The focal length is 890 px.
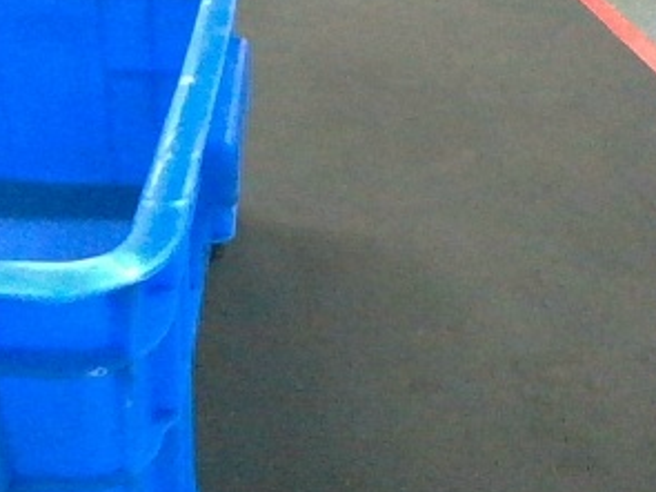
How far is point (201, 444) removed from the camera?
0.388 meters

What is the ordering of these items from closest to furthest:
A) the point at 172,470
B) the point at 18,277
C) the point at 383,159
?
the point at 18,277 → the point at 172,470 → the point at 383,159

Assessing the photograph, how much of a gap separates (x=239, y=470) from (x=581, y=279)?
24.3cm

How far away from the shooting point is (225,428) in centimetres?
39.8

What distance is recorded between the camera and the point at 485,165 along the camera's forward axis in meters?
0.645

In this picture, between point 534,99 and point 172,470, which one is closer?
point 172,470

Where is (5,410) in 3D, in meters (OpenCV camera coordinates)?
(-0.085, 0.044, 0.230)

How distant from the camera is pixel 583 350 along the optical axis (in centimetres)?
46.6

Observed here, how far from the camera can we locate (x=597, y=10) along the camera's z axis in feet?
3.168

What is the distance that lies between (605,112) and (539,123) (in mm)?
67

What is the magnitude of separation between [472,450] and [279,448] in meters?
0.084

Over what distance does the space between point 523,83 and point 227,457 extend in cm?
50.9

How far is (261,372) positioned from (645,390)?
182 millimetres

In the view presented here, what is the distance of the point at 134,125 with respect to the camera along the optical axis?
519 millimetres

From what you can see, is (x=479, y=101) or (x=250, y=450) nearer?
(x=250, y=450)

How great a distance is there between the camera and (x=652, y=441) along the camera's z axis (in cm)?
41.3

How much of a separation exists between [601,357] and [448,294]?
85 millimetres

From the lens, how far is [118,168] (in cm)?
53.5

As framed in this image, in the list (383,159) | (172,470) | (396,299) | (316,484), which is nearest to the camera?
(172,470)

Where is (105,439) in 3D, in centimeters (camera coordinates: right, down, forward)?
(-6.1, 5.3, 24.1)

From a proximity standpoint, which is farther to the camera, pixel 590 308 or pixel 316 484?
pixel 590 308

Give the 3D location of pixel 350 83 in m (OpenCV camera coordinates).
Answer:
(0.018, -0.139, 0.767)

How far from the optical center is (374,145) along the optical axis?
26.18 inches
